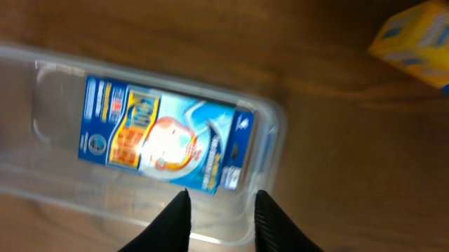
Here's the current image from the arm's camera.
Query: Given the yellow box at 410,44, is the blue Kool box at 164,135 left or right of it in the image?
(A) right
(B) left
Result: B
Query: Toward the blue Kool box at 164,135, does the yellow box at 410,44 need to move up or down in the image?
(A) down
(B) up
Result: A
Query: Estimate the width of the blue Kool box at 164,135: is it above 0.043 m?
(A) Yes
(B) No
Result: A
